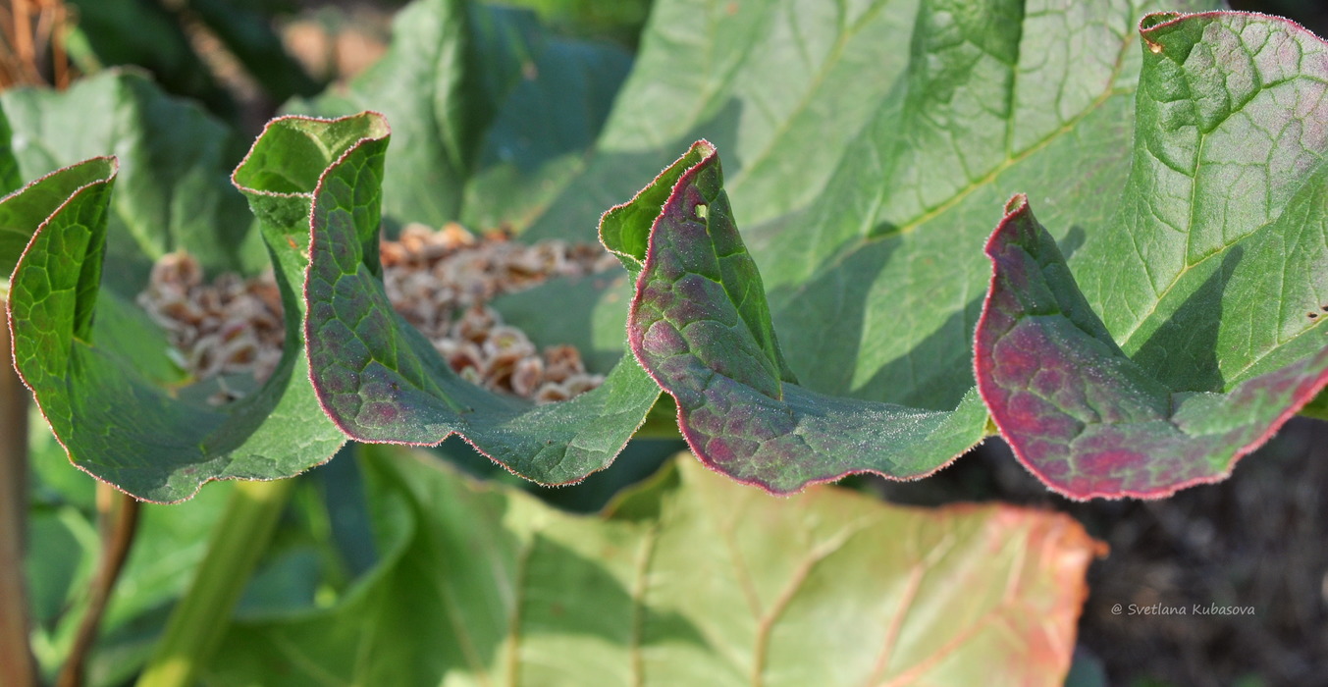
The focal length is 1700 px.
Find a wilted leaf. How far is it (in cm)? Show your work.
Pixel: (685, 594)
Edge pixels: (228, 641), (1084, 588)
Span in the image = sqrt((1084 - 228)**2 + (641 - 588)**2) = 858 px
Actual span ~ 18.0 cm
Depth = focal length * actual span / span in the image = 1700 * 18.0 / 858 = 35.7 cm
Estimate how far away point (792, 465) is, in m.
0.236
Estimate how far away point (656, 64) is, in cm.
38.2
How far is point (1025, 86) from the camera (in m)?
0.288
